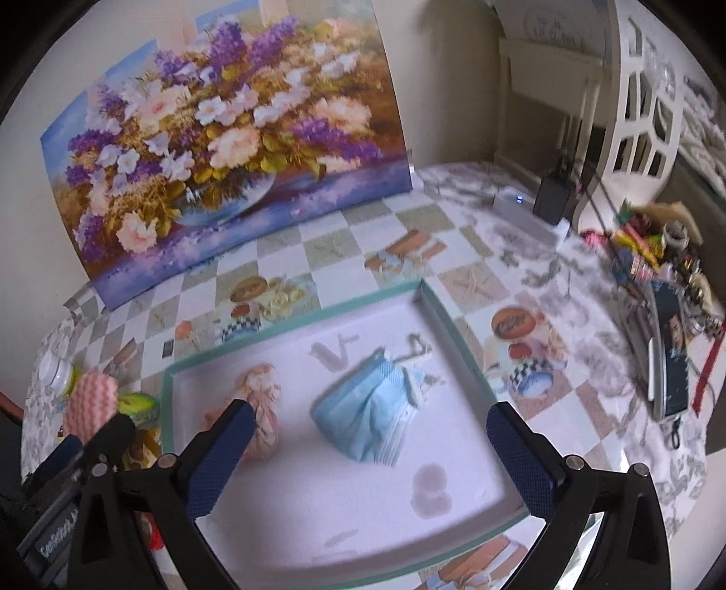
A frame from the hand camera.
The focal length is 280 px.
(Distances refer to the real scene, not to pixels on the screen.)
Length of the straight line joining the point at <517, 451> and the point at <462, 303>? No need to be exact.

My estimate is 22 centimetres.

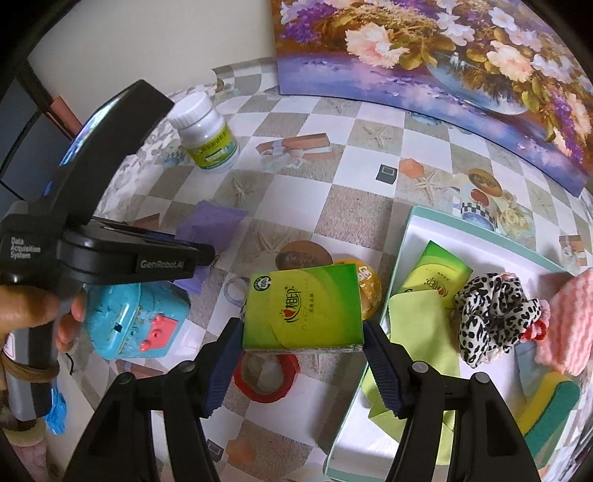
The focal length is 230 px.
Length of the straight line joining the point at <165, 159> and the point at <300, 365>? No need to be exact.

My estimate is 36 centimetres.

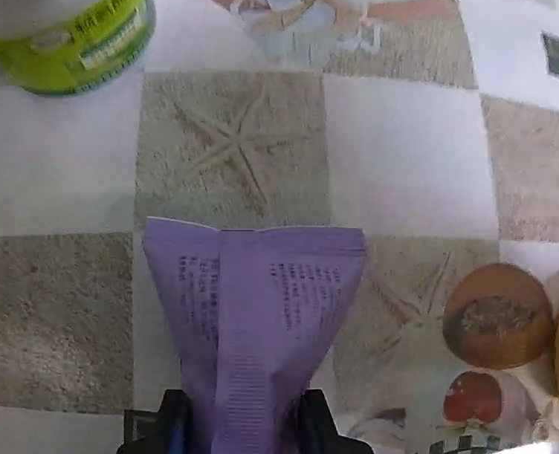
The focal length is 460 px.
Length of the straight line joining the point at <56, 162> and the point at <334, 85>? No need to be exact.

My estimate is 9 centimetres.

